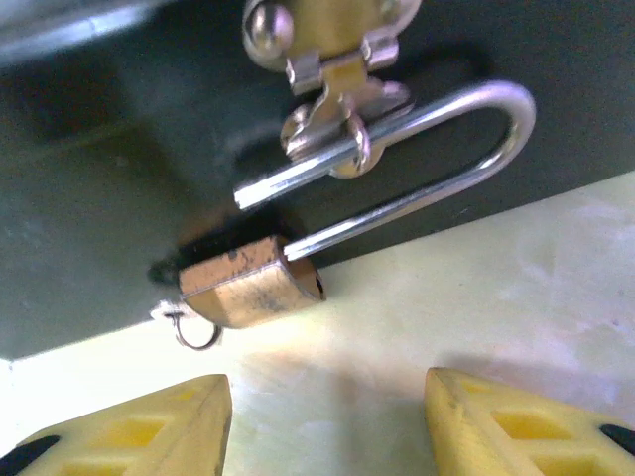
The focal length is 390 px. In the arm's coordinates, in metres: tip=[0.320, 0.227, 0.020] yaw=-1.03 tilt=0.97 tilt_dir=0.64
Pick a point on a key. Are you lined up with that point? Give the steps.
Key: pixel (171, 314)
Spot straight below the gripper: (331, 394)
Gap right in the image ≈ -0.047 m
Gap up in the image ≈ 0.022 m
Image right, in the arm's axes = (cos(yaw), sin(yaw)) = (cos(-1.03), sin(-1.03)) = (0.515, -0.857)
Image up, in the arm's axes = (-sin(yaw), cos(yaw)) = (0.857, 0.515)
Move = gap right × image right + gap up × image up = -0.047 × (0.515, -0.857) + 0.022 × (0.857, 0.515) = (-0.005, 0.052) m
Goal = tip + move = (0.320, 0.227) + (-0.005, 0.052) = (0.315, 0.279) m
Distance to move = √((-0.005)² + 0.052²) = 0.052 m
Lined up (within 0.02 m)? 0.052 ≥ 0.02, so no
